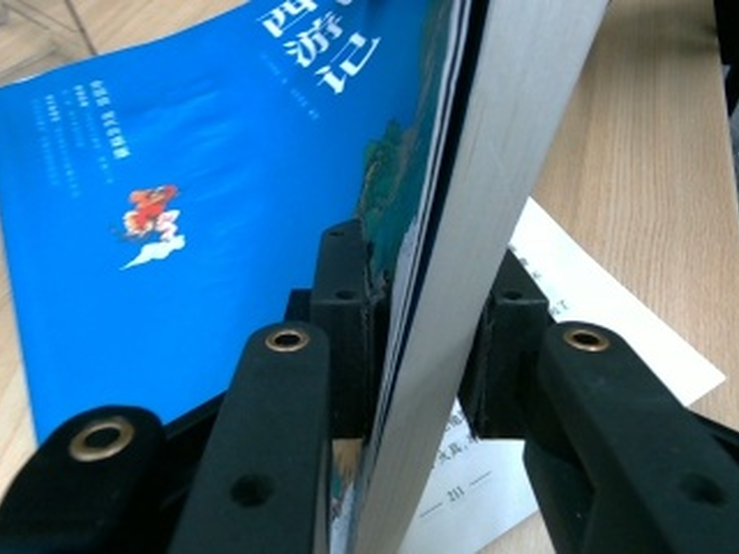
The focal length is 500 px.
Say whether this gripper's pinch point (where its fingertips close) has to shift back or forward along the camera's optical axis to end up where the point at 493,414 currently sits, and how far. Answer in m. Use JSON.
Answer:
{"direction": "back", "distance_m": 0.025}

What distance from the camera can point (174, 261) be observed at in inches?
6.81

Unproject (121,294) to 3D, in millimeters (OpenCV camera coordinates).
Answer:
(-83, 6, 168)

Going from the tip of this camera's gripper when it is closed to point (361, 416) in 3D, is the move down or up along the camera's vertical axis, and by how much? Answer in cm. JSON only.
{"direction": "down", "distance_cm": 2.2}

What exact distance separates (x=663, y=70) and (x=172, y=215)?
255 mm

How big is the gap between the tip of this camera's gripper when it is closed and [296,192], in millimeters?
88

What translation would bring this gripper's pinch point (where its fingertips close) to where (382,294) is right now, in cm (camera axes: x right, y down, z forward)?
(-0.8, 0.1, -1.9)

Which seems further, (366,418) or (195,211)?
(195,211)

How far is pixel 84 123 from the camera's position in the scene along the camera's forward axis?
0.659 ft

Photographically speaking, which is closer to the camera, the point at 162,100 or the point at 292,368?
the point at 292,368

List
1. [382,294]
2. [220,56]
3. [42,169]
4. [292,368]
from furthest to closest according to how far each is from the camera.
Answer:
[220,56], [42,169], [382,294], [292,368]

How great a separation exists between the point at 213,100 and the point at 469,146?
17.8 centimetres

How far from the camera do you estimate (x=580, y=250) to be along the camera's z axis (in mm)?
193

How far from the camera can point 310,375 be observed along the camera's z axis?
68 mm

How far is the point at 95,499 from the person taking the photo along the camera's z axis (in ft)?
0.165

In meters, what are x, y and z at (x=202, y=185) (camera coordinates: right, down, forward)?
(-0.063, -0.034, 0.188)

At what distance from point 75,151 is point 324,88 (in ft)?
0.329

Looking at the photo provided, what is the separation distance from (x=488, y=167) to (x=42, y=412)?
15.4 cm

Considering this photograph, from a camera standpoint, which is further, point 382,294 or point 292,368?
point 382,294

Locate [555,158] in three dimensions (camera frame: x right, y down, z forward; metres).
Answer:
(0.083, -0.053, 0.224)

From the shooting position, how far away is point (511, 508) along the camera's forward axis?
140mm

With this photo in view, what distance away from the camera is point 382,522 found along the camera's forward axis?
0.319 ft

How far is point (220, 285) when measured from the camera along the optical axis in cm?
16.8

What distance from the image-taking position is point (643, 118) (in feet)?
0.781

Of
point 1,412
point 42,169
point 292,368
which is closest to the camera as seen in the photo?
point 292,368
